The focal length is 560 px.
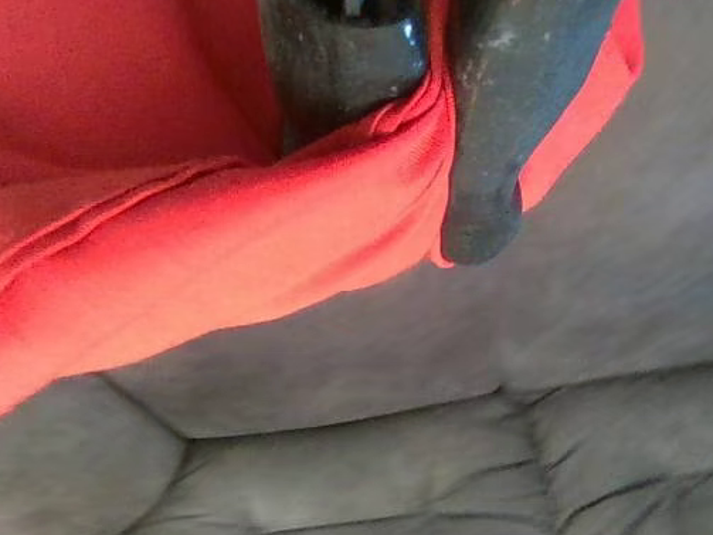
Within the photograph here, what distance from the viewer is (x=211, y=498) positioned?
805mm

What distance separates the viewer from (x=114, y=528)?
2.650 feet

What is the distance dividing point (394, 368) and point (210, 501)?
0.368 m

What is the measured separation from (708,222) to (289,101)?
0.515 meters

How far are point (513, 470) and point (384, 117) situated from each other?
747 mm

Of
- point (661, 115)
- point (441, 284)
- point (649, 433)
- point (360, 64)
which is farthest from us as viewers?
point (649, 433)

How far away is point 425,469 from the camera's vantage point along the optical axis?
736 mm

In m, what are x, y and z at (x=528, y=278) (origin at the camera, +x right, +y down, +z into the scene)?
(0.165, 0.011, 0.537)

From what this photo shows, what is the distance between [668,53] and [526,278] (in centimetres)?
23.0

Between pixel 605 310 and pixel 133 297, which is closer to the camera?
pixel 133 297

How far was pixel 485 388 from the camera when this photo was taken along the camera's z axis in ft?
2.411

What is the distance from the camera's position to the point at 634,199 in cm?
45.7

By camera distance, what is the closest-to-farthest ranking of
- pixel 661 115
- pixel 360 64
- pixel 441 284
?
pixel 360 64 → pixel 661 115 → pixel 441 284

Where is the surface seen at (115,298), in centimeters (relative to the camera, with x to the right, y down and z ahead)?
(-2.7, 0.3, 6.2)

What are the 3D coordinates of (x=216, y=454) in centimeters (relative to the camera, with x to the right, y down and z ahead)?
(-20.6, 27.5, 82.2)

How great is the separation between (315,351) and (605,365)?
0.351m

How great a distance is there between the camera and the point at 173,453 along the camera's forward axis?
0.819 metres

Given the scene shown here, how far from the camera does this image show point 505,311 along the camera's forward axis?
583 mm

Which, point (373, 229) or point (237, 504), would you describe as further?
point (237, 504)

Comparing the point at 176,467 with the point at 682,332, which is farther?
the point at 176,467

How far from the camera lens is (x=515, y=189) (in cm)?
7.6

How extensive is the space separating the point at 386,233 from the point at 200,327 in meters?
0.026

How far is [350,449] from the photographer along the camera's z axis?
2.519 feet
